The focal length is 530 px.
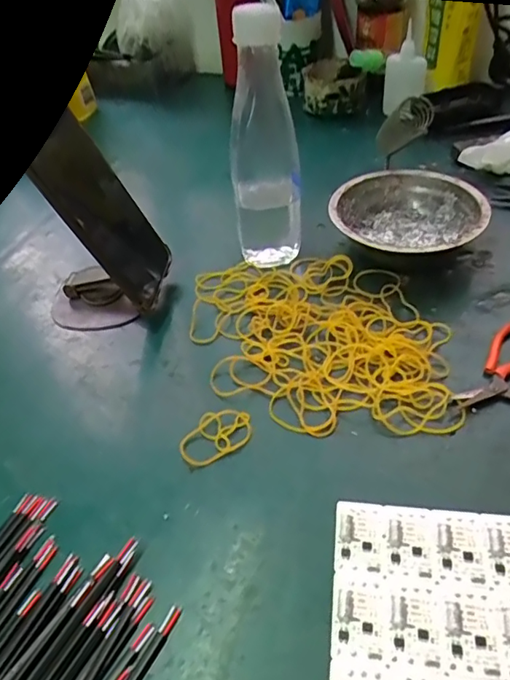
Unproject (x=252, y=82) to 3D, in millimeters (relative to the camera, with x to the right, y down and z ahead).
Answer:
(-2, -183, 377)

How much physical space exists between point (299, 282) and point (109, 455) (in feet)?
0.669

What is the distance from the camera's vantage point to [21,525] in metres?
0.303

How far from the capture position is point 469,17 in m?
0.564

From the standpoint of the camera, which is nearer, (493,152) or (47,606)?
(47,606)

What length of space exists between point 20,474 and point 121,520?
7.8 cm

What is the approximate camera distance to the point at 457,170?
0.524 meters

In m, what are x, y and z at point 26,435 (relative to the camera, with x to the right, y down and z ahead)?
(-0.154, 0.064, 0.357)

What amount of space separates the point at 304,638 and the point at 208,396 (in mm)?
163

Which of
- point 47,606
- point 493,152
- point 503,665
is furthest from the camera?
point 493,152

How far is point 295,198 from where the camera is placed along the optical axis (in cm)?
44.0

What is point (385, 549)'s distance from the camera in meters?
0.281

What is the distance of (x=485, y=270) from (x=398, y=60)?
1.001 feet

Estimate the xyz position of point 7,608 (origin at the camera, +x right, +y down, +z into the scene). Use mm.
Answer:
(-126, 137, 271)

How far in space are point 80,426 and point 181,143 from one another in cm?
55.6

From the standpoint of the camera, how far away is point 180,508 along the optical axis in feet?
1.007

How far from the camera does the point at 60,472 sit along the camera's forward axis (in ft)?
1.088

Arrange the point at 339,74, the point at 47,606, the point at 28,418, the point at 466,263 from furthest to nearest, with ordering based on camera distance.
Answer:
the point at 339,74
the point at 466,263
the point at 28,418
the point at 47,606

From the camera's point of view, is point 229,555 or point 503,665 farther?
point 229,555

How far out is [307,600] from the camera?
0.872ft

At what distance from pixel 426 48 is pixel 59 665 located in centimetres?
66.8

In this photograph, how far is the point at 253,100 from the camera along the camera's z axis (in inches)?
14.98

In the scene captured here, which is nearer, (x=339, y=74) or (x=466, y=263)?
(x=466, y=263)
